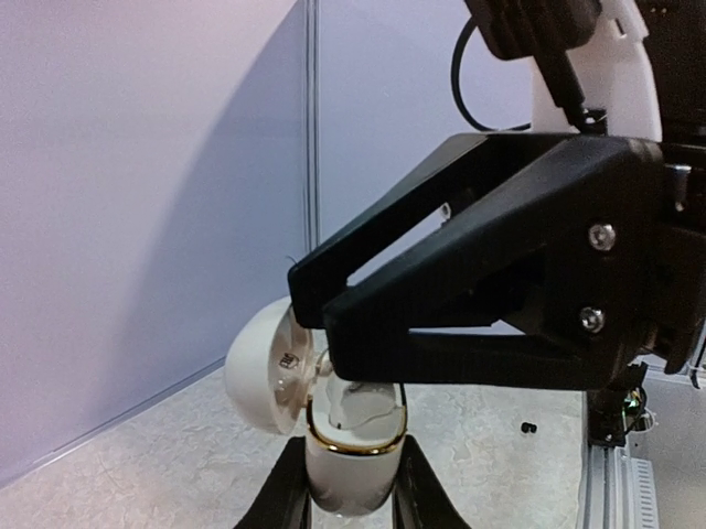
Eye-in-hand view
Prompt: what is distance of point [398, 479] to the camera
Tell me briefly.
Response: The image puts point [398, 479] at a depth of 8.1 centimetres.

Prompt: Does the camera see point [416, 482] at a greater distance than point [494, 476]?
Response: No

Prompt: How far back from the lens is point [327, 45]? Tell me briefly.
Response: From the lens, point [327, 45] is about 88.4 centimetres away.

Prompt: what depth is point [546, 185] at
Tell me briefly.
Response: By my estimate, point [546, 185] is 6.7 centimetres from the camera.

